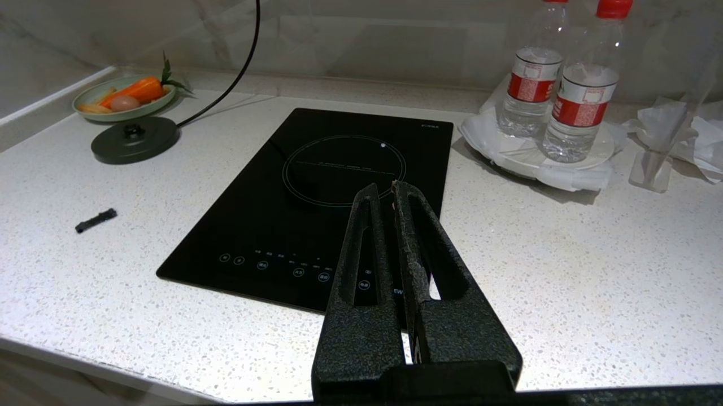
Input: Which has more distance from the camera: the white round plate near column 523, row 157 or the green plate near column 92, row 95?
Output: green plate
